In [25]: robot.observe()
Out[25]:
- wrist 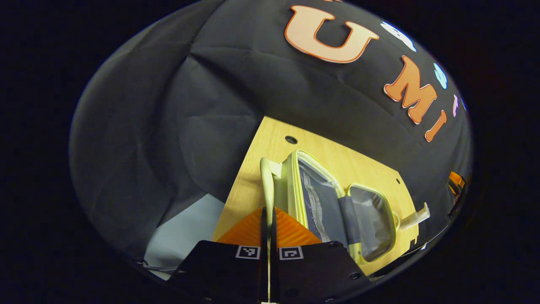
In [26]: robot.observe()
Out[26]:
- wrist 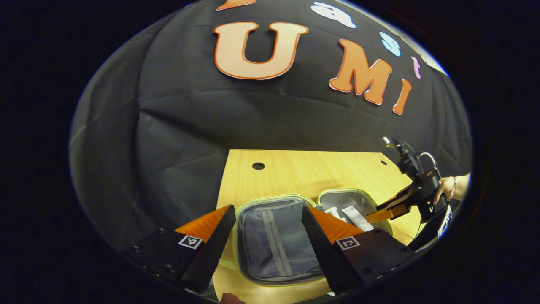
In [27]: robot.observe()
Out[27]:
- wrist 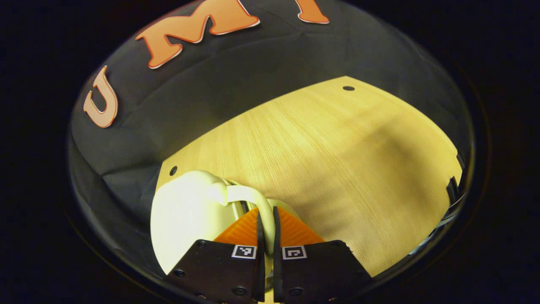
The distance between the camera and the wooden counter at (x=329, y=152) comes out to 32.4 cm.
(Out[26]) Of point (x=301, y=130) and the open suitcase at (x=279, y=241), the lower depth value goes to the open suitcase at (x=279, y=241).
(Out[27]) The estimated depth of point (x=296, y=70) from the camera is 43.8 cm.
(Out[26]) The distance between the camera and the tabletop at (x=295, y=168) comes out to 66.3 cm.
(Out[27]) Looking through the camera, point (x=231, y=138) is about 51.0 cm away.
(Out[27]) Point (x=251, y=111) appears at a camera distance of 57.6 cm.
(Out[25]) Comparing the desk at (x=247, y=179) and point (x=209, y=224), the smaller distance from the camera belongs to the desk at (x=247, y=179).
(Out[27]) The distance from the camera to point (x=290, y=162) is 34.8 cm.
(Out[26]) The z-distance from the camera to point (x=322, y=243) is 7.8 cm.
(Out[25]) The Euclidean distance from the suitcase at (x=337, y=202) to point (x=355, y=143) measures 51.9 cm.
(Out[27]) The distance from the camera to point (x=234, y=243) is 7.2 cm.
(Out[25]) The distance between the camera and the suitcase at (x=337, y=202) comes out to 33.0 cm.
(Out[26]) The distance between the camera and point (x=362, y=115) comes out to 58.2 cm.
